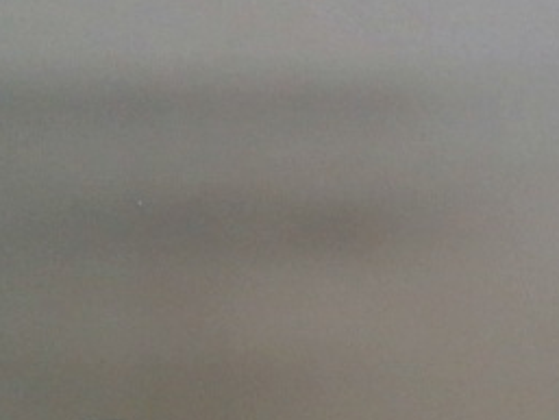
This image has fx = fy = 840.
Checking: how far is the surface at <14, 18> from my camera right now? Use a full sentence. The distance between the lens and the surface at <14, 18> is 65.9 centimetres.
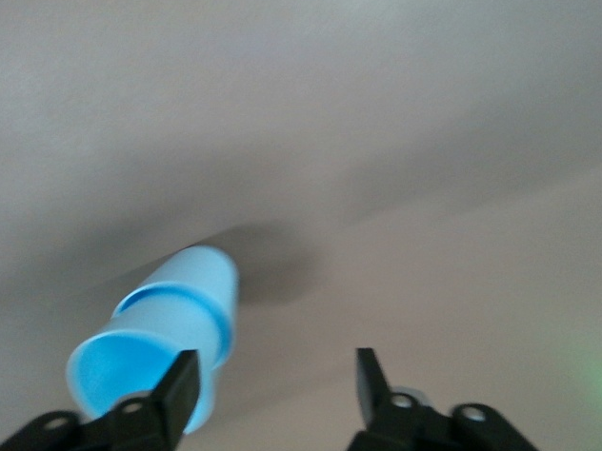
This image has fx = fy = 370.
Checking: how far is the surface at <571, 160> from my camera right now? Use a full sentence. The distance between the lens and the surface at <571, 160> is 29.9 centimetres.
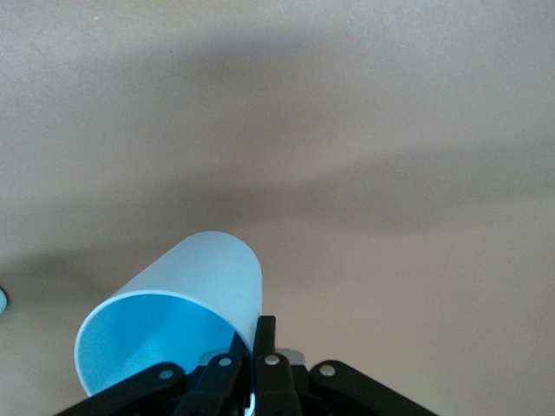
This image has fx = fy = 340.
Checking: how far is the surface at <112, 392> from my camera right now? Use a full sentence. The distance between the lens and the surface at <112, 392> is 10.0 centimetres.
